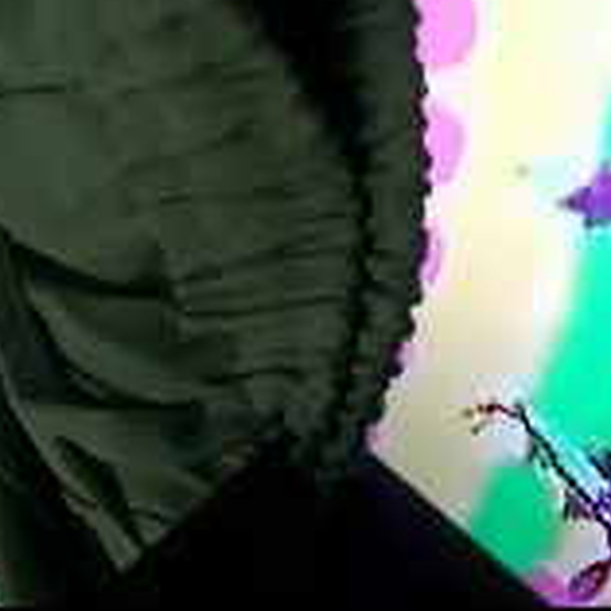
distance from the point at [597, 321] to the point at [398, 453]?
(A) 0.021 metres
(B) 0.072 metres
(C) 0.039 metres
(D) 0.011 metres
B
Would the point at [488, 398] be more than 0.1 metres from the camera in this shot?
(A) Yes
(B) No
A
Measure how far the point at [406, 449] and the point at [531, 200] are from each other.
(A) 0.134 metres
(B) 0.047 metres
(C) 0.226 metres
(D) 0.080 metres
D
Assess if the point at [531, 200] is at a larger distance from the camera than the point at [406, 449].
(A) No
(B) Yes
A
what is distance of the point at [597, 321] to the camera
(A) 1.128 metres
(B) 0.353 metres
(C) 0.197 metres
(D) 0.631 metres
C
From the camera's point of view, is the point at [398, 453] more than 0.1 metres away?
(A) Yes
(B) No
A
The point at [480, 324] is how far from the camera?
(A) 0.217 metres
(B) 0.116 metres
A
